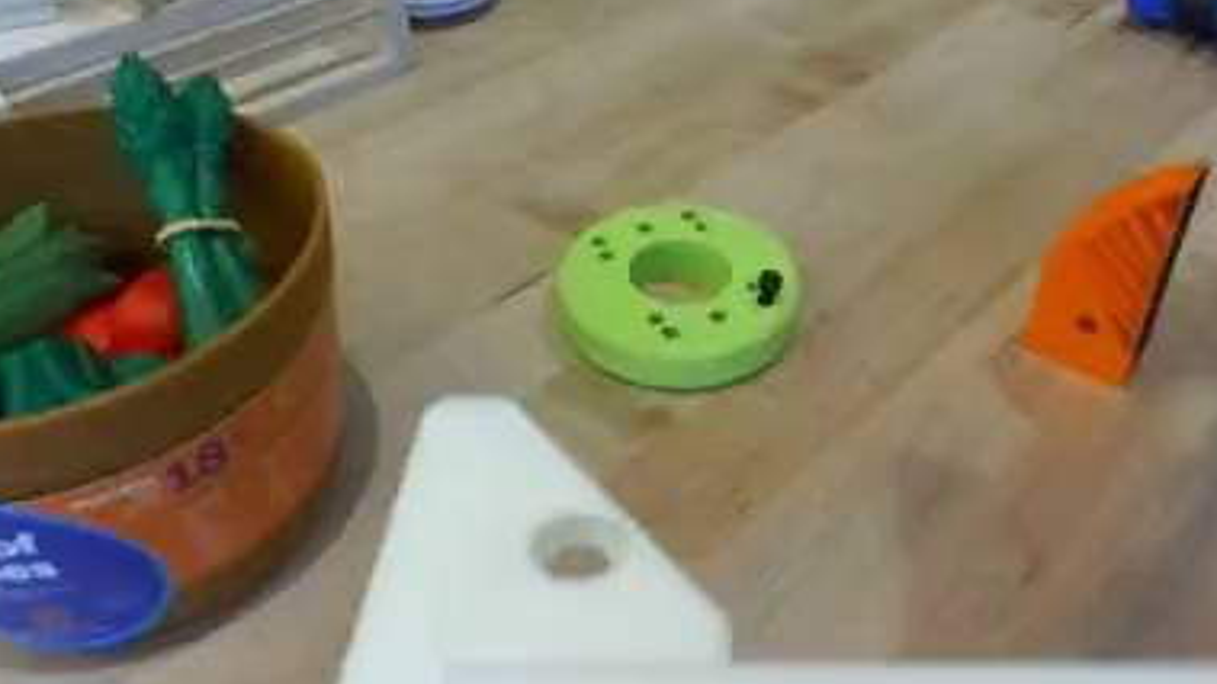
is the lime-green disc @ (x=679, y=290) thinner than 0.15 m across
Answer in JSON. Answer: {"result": true}
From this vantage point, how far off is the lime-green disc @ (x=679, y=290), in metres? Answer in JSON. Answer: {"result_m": 0.443}
